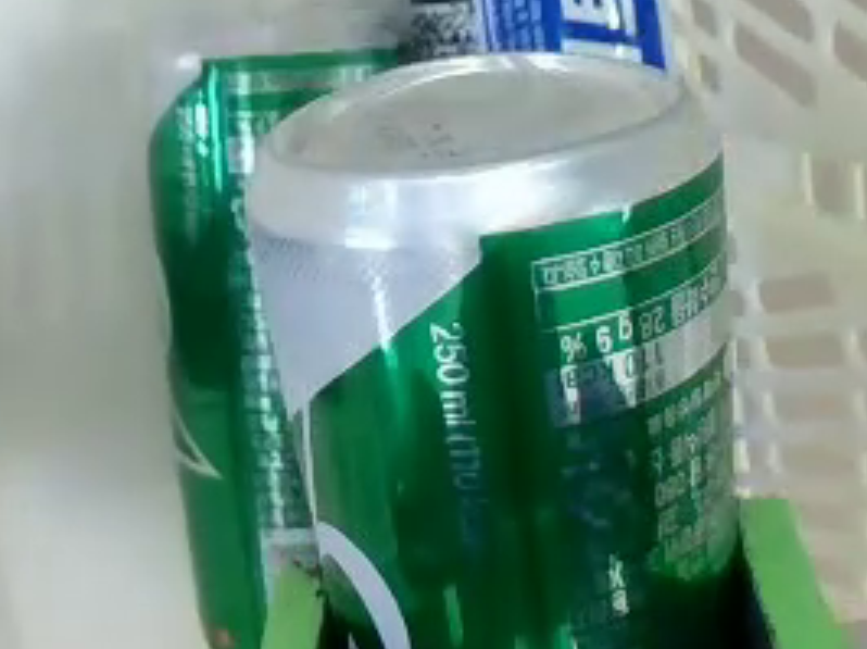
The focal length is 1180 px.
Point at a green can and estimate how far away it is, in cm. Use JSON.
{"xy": [510, 516], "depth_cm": 10.9}
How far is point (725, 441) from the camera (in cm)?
12.1
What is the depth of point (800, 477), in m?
0.222
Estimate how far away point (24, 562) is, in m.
0.252
